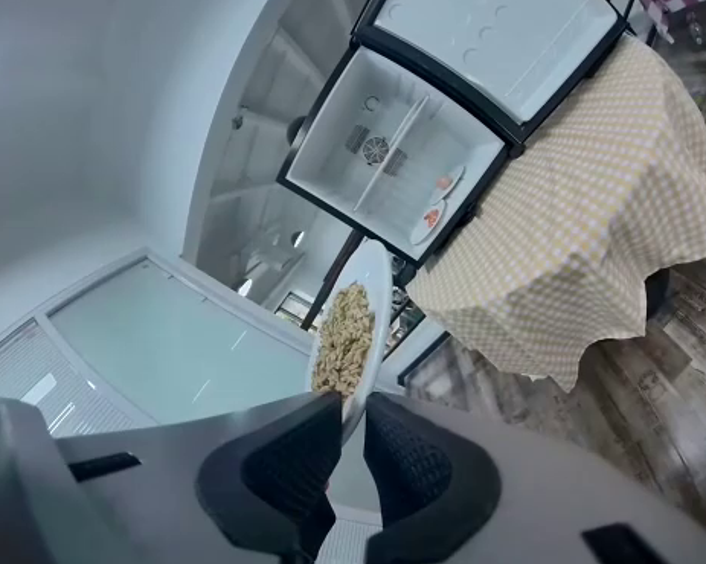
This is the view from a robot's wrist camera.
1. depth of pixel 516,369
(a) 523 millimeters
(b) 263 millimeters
(a) 523 millimeters
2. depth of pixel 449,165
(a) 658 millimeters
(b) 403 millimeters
(a) 658 millimeters
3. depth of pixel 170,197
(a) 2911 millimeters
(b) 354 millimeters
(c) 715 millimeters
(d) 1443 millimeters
(d) 1443 millimeters
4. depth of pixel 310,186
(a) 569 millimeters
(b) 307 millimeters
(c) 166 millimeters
(a) 569 millimeters
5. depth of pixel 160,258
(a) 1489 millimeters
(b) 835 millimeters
(a) 1489 millimeters
